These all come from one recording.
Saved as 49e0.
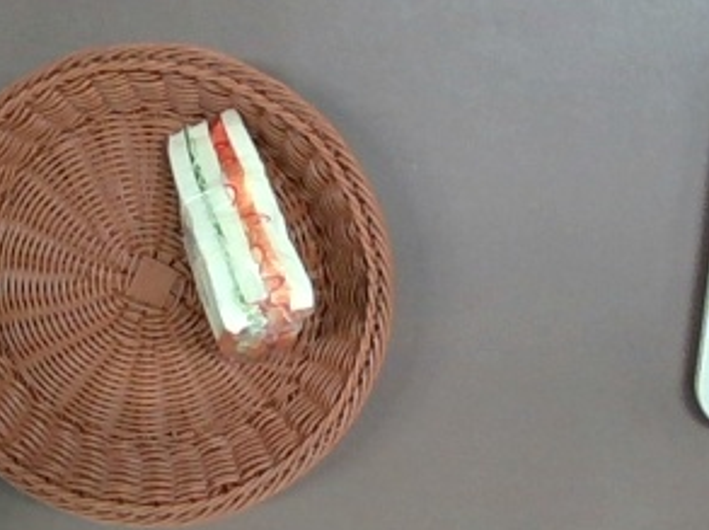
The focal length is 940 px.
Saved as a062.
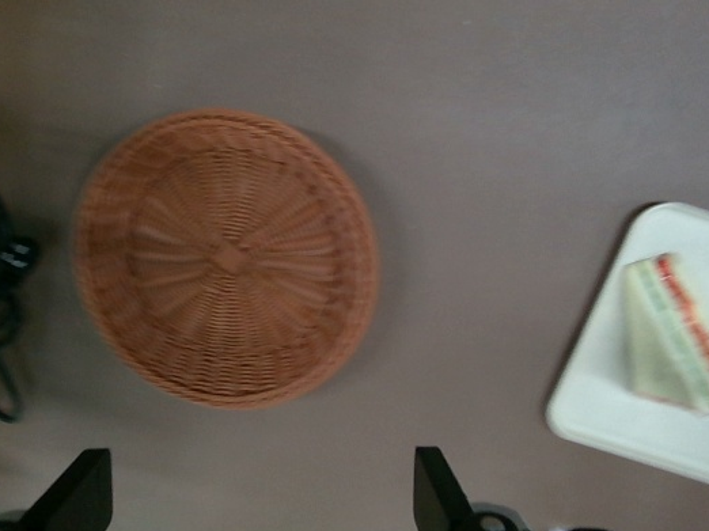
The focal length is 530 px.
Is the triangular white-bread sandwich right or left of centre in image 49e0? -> left
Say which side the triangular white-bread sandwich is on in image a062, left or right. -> right
